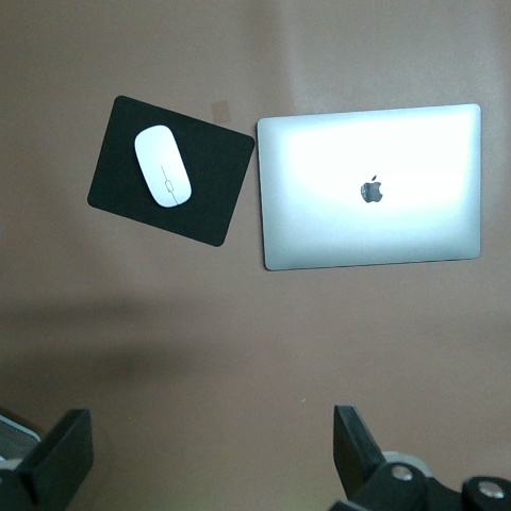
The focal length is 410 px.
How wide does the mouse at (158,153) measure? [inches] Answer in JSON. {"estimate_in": 2.2}
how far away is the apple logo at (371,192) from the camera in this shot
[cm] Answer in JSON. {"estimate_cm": 57.3}
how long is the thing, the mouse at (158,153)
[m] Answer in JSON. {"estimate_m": 0.112}
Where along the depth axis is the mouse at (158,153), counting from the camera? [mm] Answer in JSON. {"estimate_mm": 564}
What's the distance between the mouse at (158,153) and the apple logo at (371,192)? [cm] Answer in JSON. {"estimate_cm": 29.9}
